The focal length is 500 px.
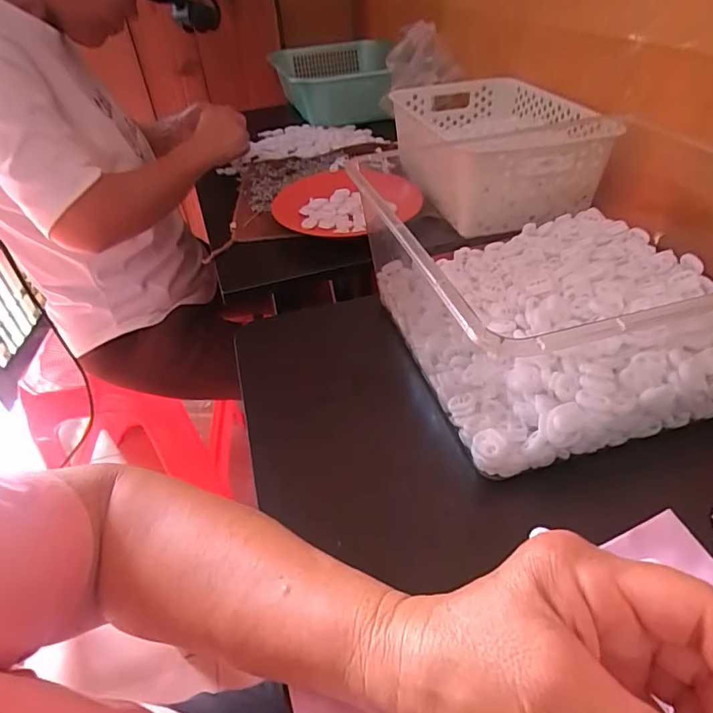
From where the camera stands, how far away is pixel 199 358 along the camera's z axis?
824 millimetres

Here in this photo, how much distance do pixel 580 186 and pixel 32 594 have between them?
0.646 m

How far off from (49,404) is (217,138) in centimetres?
55.8

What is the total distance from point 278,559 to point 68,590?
0.117 m

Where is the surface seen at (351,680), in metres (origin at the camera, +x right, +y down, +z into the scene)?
(-0.002, 0.133, 0.203)

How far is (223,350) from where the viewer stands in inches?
32.44

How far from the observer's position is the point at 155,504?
295 mm

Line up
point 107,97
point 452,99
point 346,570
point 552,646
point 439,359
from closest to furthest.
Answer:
point 552,646 < point 346,570 < point 439,359 < point 107,97 < point 452,99

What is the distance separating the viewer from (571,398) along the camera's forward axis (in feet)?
1.084

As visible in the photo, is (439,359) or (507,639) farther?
(439,359)

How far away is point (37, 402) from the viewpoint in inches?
35.26

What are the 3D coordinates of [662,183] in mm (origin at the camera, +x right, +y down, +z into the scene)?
(334, -189, 541)

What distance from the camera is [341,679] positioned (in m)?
0.208

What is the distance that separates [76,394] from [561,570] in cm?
91.3

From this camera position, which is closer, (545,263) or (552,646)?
(552,646)

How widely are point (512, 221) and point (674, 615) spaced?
1.691ft

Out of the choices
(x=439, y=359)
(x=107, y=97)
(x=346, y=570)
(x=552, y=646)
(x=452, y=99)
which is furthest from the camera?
(x=452, y=99)

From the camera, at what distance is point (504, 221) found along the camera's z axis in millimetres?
602

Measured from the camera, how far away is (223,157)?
79.2 cm

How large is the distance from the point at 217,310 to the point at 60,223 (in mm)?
303

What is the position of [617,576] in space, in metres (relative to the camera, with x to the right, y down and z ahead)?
(0.092, 0.078, 0.174)

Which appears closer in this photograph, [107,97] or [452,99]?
[107,97]

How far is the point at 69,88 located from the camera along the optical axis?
0.619 meters
